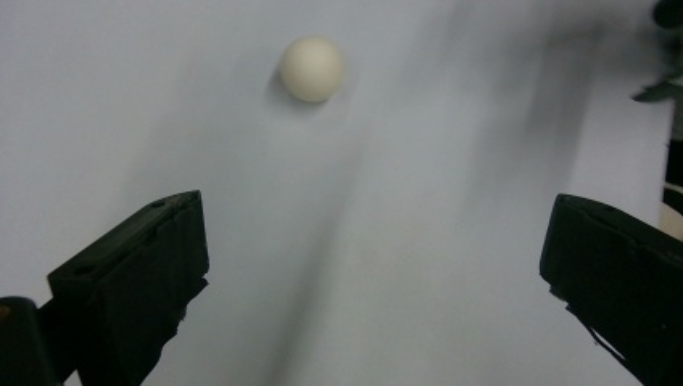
**how wide the smooth cream-white round ball is?**
38 millimetres

